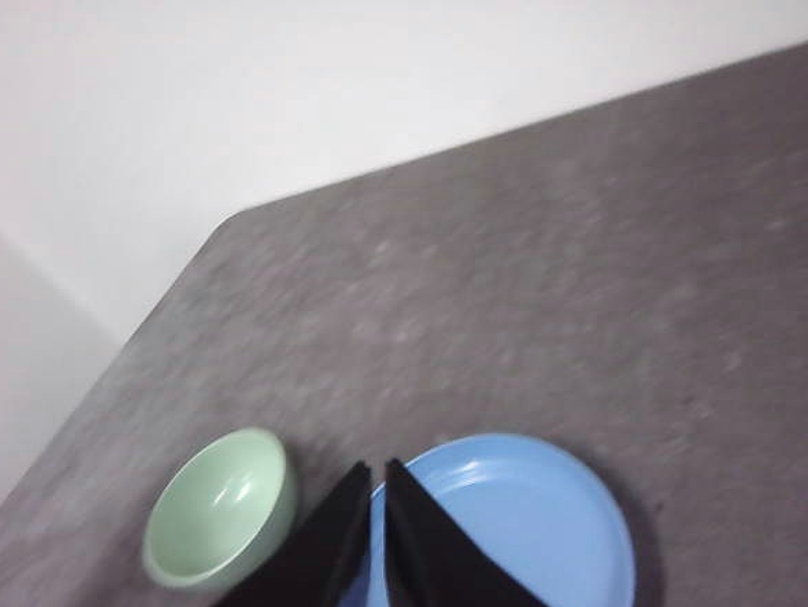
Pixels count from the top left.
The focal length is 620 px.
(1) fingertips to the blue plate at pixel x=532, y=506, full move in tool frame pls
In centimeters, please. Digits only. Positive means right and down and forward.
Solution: 10.3, 18.5, 23.9
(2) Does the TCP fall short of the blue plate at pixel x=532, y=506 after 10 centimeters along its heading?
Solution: yes
